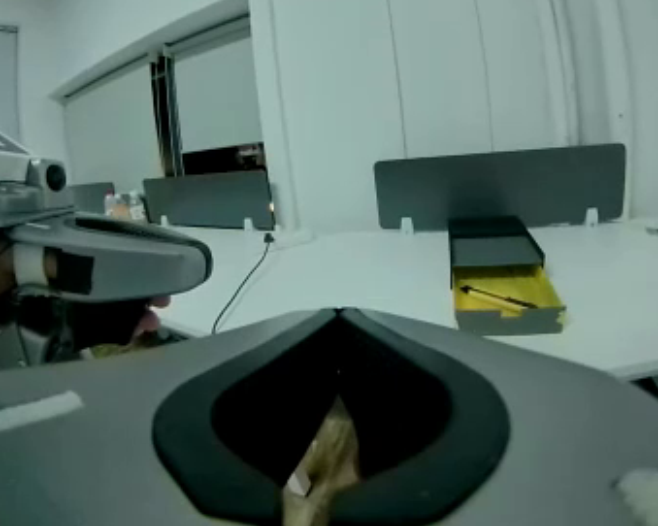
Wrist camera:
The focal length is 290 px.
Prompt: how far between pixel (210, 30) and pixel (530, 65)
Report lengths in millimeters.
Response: Around 1477 mm, point to point.

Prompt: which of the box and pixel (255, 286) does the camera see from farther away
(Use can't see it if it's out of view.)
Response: Pixel (255, 286) is further.

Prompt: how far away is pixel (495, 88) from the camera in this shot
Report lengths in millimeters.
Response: Roughly 752 mm from the viewpoint.

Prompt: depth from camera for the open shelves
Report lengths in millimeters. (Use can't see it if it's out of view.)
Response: can't see it

